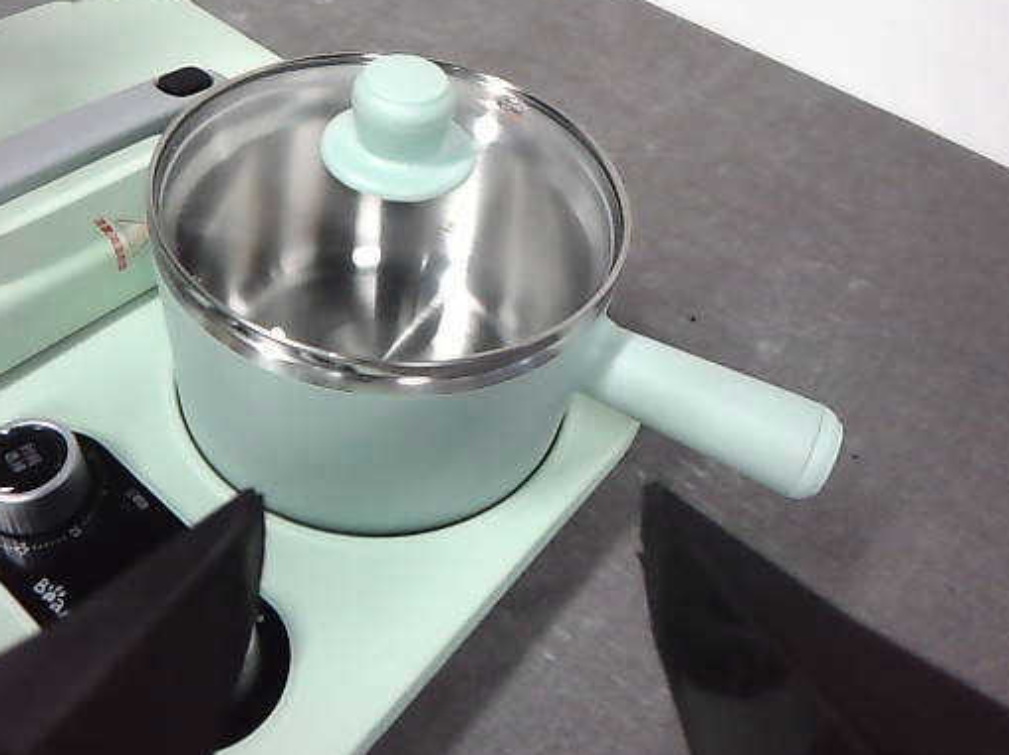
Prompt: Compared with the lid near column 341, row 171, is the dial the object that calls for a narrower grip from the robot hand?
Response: yes

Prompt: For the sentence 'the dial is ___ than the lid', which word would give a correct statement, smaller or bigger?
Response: smaller

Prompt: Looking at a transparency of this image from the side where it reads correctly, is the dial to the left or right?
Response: left

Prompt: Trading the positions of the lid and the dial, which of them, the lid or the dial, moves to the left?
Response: the lid

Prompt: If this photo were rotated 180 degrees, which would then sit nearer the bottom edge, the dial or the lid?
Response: the lid

